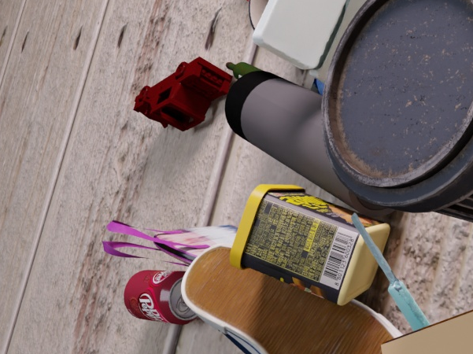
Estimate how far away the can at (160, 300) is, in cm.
90.1
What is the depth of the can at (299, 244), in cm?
63.4
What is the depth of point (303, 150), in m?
0.696
